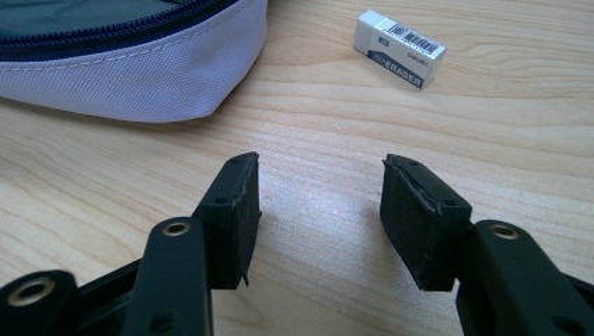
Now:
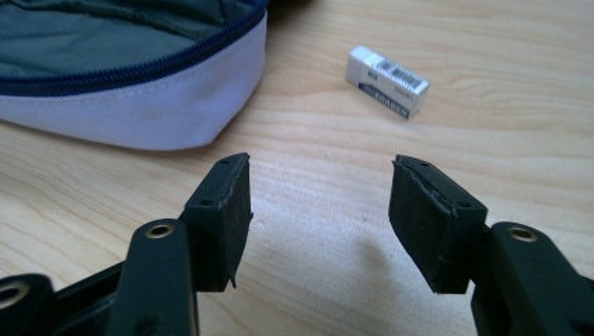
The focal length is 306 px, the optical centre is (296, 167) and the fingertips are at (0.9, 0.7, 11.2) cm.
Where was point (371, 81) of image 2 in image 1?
[381, 48]
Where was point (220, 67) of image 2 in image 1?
[220, 30]
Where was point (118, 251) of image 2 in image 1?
[114, 231]
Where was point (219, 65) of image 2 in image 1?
[219, 26]
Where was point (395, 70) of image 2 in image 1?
[409, 35]
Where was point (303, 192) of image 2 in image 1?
[311, 166]
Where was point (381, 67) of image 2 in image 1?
[394, 32]
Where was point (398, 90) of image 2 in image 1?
[412, 56]
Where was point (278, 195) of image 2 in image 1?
[284, 169]
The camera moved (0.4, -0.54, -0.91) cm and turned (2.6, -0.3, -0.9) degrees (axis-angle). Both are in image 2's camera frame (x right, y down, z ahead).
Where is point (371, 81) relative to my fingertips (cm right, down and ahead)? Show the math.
In image 1: (381, 48)
Lens distortion: small
Corrected for the turn = (381, 48) rotated by (-2.6, 0.3, 0.9) degrees = (383, 65)
Parallax in y = 65 - 81 = -16 px
Pixels from centre = 65 - 167 = -102 px
Depth = (focal length * move down - pixels from centre * move ahead) / parallax = (306 * (-0.54) - (-102) * (-0.91)) / (-16) = (-165.24 - 92.82) / (-16) = -258.06 / (-16) = 16.1 cm
Right of the camera = (x - centre x) * depth / focal length = (371 - 296) * 16.1 / 306 = 3.9 cm
Down from the camera = (y - centre y) * depth / focal length = (81 - 167) * 16.1 / 306 = -4.5 cm
Offset = (right, down, depth) - fingertips = (3.9, -4.5, 16.1) - (0.9, 0.7, 11.2) = (3.0, -5.2, 4.9) cm
Would closing now pinch that exact spot? no
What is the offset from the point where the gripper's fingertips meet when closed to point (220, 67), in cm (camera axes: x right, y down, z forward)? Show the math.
In image 1: (220, 30)
Lens distortion: small
Corrected for the turn = (220, 30) rotated by (-2.6, 0.3, 0.9) degrees = (225, 45)
Parallax in y = 45 - 67 = -22 px
Pixels from centre = 45 - 167 = -122 px
Depth = (focal length * move down - pixels from centre * move ahead) / parallax = (306 * (-0.54) - (-122) * (-0.91)) / (-22) = (-165.24 - 111.02) / (-22) = -276.26 / (-22) = 12.6 cm
Right of the camera = (x - centre x) * depth / focal length = (220 - 296) * 12.6 / 306 = -3.1 cm
Down from the camera = (y - centre y) * depth / focal length = (67 - 167) * 12.6 / 306 = -4.1 cm
Offset = (right, down, depth) - fingertips = (-3.1, -4.1, 12.6) - (0.9, 0.7, 11.2) = (-4.0, -4.8, 1.4) cm
Would closing now pinch that exact spot? no
